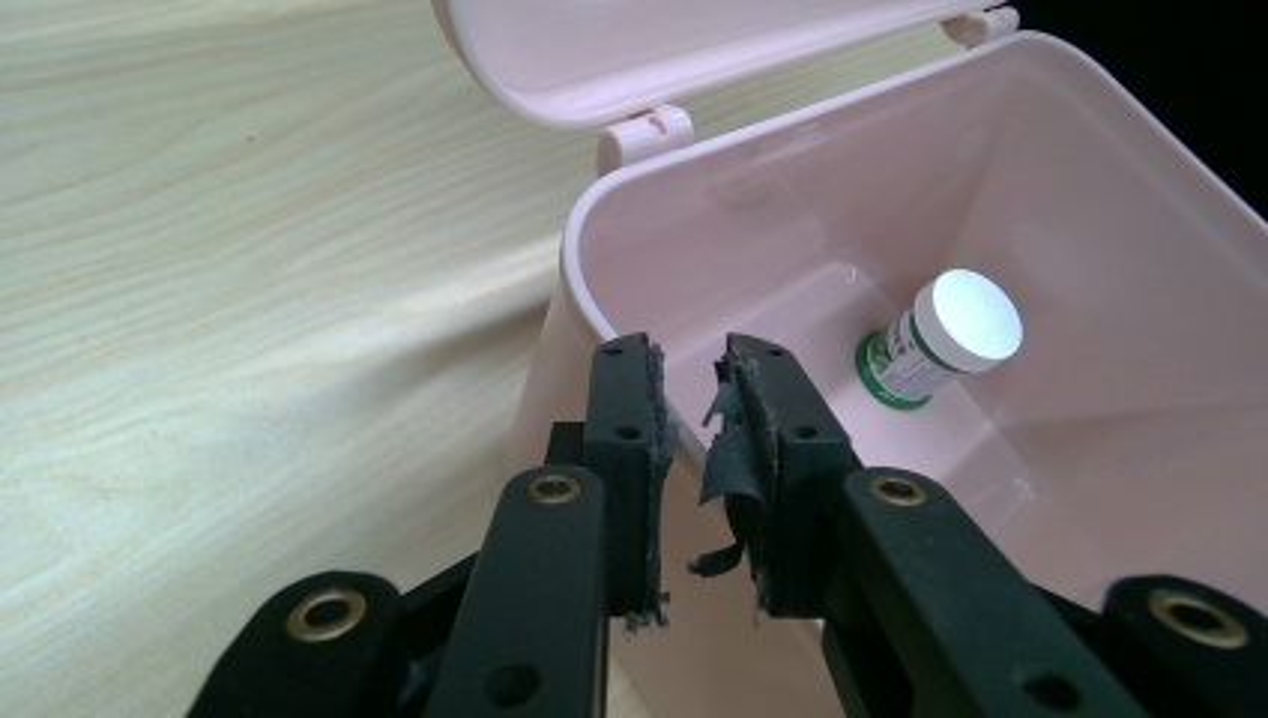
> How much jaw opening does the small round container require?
approx. 3.3 centimeters
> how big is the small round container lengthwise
approx. 6.5 centimeters
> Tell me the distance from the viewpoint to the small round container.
approx. 24.0 centimeters
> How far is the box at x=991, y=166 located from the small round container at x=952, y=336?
approx. 7.1 centimeters
